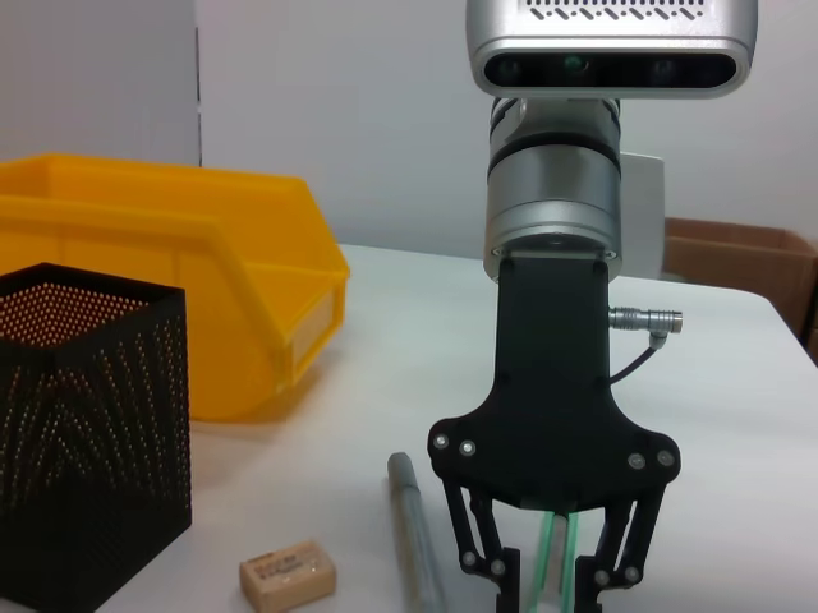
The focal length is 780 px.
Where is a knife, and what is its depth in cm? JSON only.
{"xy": [559, 566], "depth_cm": 32.8}
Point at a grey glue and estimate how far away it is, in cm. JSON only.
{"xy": [416, 529], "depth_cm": 33.5}
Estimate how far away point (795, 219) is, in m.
2.63
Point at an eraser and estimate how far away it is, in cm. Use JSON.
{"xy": [288, 574], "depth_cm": 30.2}
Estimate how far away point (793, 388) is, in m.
0.54
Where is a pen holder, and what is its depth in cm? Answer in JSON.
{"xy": [83, 433], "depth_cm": 27.2}
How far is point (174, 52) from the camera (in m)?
0.80
